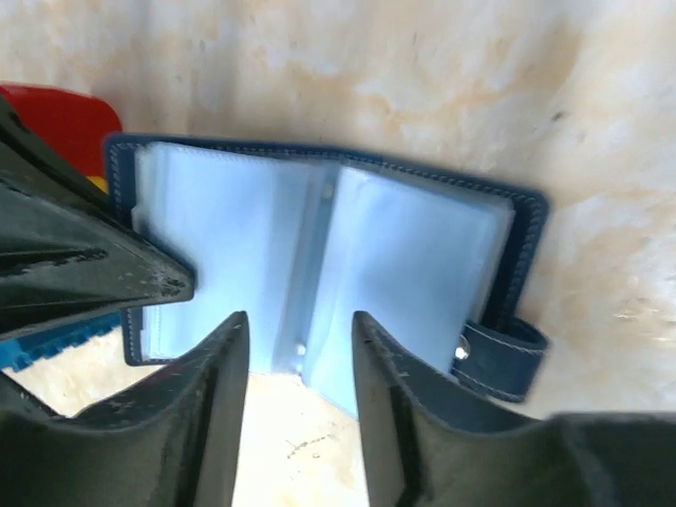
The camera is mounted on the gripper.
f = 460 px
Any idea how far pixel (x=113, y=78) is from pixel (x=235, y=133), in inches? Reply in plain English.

A string stretched from pixel (x=113, y=78) to pixel (x=235, y=133) would measure 3.2 inches.

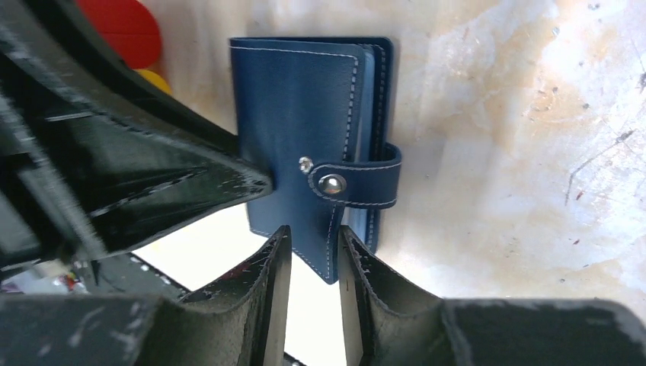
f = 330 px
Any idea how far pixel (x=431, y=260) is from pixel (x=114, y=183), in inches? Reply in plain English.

A string stretched from pixel (x=431, y=260) to pixel (x=114, y=183) would measure 5.7 inches.

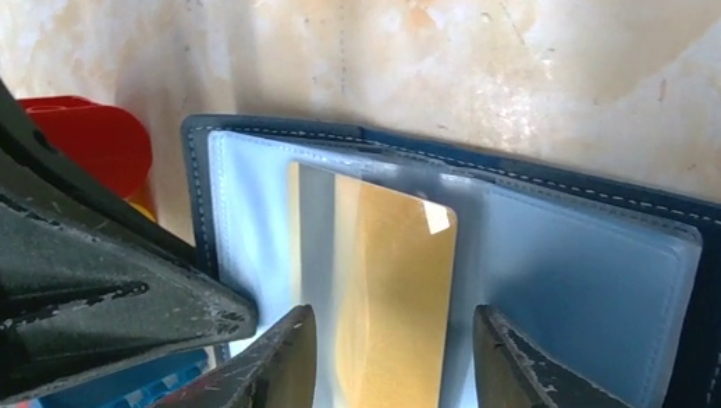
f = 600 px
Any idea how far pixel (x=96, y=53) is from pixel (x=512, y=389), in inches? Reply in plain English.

A string stretched from pixel (x=96, y=53) to pixel (x=512, y=389) would measure 9.6 inches.

